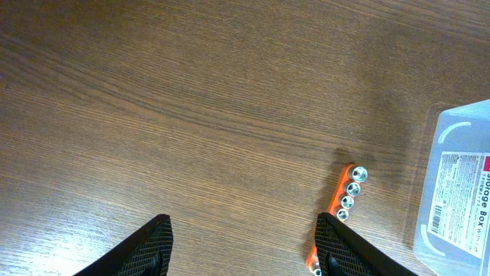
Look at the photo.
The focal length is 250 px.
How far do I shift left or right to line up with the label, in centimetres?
right: 17.0 cm
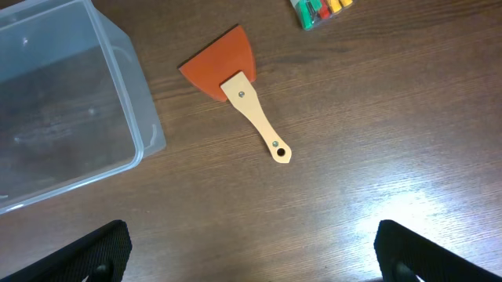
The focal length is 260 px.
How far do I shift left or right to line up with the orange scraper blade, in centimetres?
left: 3.2 cm
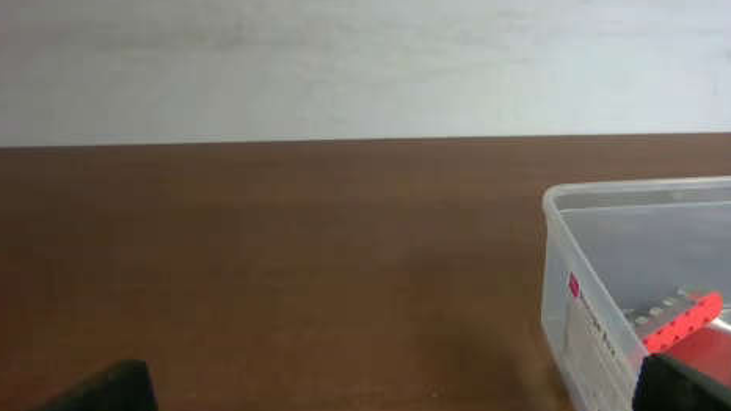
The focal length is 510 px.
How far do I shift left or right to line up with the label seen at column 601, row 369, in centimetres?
right: 9.5 cm
